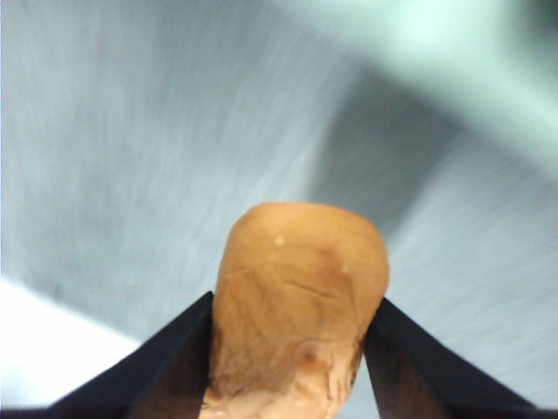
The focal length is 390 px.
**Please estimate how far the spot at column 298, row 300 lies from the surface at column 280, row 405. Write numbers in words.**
Three centimetres.

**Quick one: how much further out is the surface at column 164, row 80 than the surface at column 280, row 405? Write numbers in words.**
Nine centimetres.

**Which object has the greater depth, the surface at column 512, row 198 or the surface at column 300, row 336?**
The surface at column 512, row 198.

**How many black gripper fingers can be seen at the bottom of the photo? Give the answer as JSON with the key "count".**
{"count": 2}

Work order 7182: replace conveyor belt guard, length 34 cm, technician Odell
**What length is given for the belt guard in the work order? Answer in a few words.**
34 cm

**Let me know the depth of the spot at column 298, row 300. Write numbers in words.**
Ten centimetres.

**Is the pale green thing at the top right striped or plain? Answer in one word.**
plain

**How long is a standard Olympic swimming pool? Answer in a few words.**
50 metres

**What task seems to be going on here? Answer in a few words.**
picking up an orange-brown object

